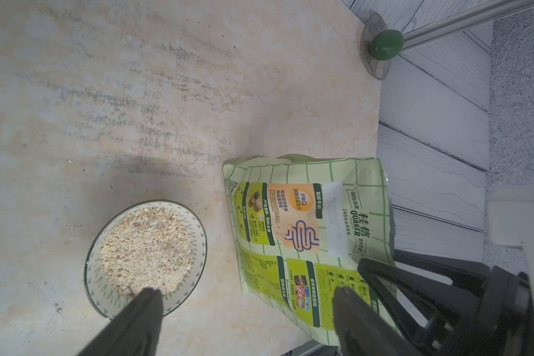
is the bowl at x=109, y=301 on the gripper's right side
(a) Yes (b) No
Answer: (b) No
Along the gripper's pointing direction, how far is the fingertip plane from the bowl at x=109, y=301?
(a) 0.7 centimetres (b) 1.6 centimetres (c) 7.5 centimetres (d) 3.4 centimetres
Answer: (c) 7.5 centimetres
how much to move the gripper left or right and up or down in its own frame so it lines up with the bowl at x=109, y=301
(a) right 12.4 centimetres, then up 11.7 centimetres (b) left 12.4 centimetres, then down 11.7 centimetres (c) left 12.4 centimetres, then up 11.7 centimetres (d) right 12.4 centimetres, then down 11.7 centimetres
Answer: (b) left 12.4 centimetres, then down 11.7 centimetres
